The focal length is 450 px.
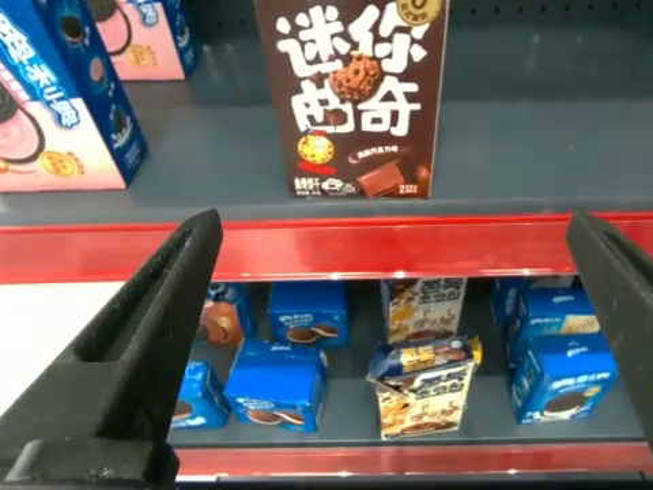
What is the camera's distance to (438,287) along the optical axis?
21.56 inches

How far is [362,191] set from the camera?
0.791 ft

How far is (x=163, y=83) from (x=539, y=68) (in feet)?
1.015

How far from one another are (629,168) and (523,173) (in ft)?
0.238

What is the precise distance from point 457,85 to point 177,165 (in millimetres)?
222

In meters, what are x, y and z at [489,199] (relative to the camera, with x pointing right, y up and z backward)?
(0.089, 0.025, -0.237)

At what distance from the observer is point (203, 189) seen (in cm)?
26.5

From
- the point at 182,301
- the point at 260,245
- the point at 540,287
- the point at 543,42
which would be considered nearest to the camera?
the point at 182,301

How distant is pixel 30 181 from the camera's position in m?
0.269

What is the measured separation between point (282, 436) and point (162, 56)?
0.430 meters

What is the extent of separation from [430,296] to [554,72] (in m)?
0.293

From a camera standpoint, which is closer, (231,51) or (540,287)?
(231,51)

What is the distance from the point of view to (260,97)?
0.339 meters

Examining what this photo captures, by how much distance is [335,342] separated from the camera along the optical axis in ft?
2.043

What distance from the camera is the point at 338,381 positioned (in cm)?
58.6

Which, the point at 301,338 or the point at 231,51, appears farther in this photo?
the point at 301,338

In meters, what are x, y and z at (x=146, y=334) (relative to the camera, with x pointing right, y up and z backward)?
(-0.034, -0.017, -0.087)

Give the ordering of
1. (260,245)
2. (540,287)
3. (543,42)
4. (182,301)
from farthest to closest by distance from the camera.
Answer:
1. (540,287)
2. (543,42)
3. (260,245)
4. (182,301)

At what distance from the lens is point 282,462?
54.5 centimetres

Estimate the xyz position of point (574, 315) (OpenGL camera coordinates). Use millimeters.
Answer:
(292, -83, -501)

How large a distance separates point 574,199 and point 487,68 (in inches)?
6.72

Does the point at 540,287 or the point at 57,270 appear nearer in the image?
the point at 57,270

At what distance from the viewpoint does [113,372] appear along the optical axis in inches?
3.10
